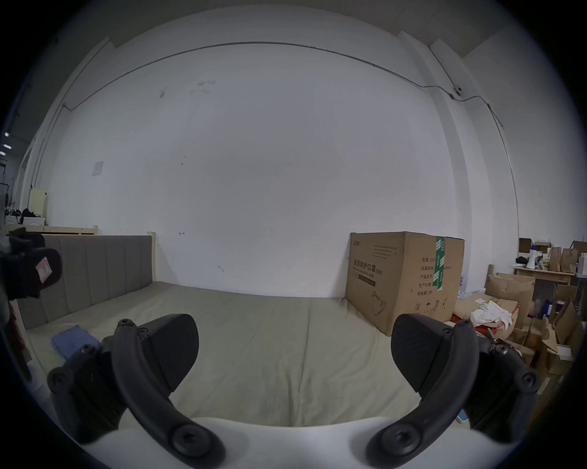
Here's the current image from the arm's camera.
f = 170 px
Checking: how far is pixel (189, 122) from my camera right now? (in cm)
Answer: 111.4 cm
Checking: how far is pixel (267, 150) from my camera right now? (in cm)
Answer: 118.3 cm
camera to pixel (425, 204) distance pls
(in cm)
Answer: 133.1 cm
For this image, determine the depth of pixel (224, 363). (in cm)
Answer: 42.6 cm
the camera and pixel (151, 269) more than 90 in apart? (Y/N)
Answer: N
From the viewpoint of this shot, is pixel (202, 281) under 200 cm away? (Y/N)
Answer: Y
